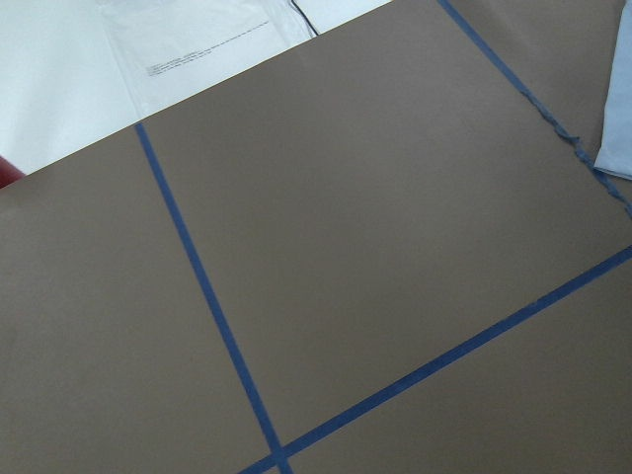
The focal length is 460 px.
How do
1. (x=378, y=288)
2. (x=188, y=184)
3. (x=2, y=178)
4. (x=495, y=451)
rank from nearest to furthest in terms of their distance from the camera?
(x=495, y=451) → (x=378, y=288) → (x=188, y=184) → (x=2, y=178)

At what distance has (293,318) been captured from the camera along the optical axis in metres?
0.444

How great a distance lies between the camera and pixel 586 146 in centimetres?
48.2

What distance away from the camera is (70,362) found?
1.471ft

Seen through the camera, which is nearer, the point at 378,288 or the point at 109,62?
the point at 378,288

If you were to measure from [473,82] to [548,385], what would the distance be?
332 millimetres

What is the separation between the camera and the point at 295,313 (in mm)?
446

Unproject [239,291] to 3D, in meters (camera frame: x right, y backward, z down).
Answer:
(-0.077, -0.459, 0.052)

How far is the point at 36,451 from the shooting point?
420mm

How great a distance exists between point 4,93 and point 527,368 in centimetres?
83.0

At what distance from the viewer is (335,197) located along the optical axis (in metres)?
0.488

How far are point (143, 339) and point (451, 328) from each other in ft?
0.972

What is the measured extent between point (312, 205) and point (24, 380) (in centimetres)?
33.2

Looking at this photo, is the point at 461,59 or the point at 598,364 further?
the point at 461,59

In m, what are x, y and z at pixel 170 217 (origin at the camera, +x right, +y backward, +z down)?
(-0.158, -0.497, -0.024)

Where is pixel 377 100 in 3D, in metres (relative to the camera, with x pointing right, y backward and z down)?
(0.070, -0.529, -0.161)

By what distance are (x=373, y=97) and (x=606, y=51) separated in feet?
0.890

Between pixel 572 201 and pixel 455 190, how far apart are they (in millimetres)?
114

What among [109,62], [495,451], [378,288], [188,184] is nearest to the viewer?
[495,451]

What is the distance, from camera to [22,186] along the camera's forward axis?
0.529 m

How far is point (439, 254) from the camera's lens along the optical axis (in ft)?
1.491

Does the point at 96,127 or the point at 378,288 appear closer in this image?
the point at 378,288

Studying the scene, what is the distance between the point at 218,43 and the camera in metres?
0.716
